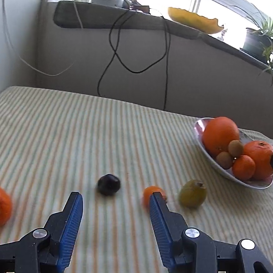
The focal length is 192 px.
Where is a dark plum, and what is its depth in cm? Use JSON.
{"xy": [109, 184], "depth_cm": 20.2}
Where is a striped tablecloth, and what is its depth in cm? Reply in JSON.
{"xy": [57, 134], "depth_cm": 27.1}
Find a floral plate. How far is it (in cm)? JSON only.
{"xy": [254, 183], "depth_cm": 23.8}
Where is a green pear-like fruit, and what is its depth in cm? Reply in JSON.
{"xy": [192, 197], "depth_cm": 20.4}
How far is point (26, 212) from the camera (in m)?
0.168
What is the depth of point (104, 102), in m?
0.369
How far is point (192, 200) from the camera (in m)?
0.204
